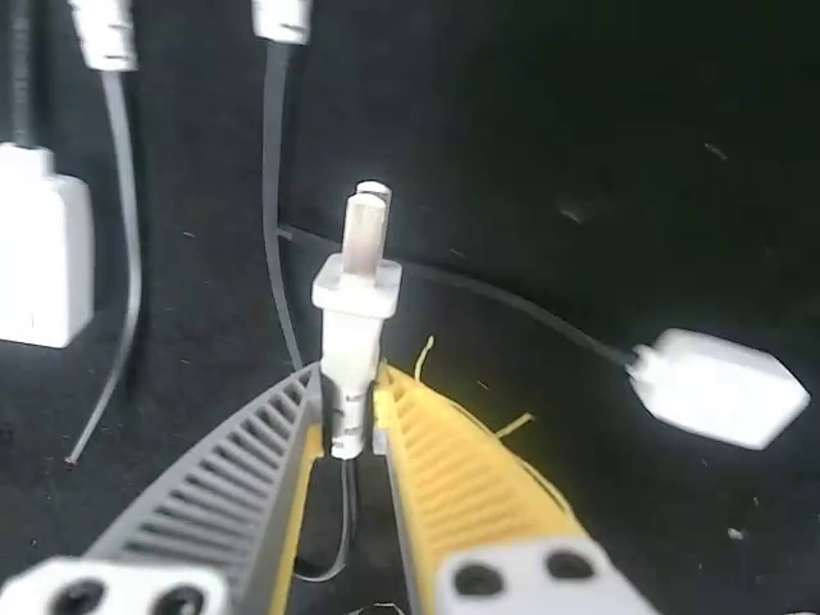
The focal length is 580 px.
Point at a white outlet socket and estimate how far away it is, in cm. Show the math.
Pixel: (718, 388)
Edge pixels: (701, 434), (730, 343)
Size in the image = √((730 − 701)² + (434 − 343)²) = 96 px
Actual size ≈ 3.3 cm
Distance = focal length × actual size ÷ size in the image = 580 × 3.3 ÷ 96 = 19.9 cm
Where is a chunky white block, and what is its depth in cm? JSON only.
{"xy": [39, 263], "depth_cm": 15.9}
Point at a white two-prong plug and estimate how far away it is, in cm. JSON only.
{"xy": [355, 301], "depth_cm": 11.3}
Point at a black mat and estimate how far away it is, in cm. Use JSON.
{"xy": [577, 128], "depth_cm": 16.3}
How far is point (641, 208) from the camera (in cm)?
17.5
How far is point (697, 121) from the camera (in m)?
0.163
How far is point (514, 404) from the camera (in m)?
0.211
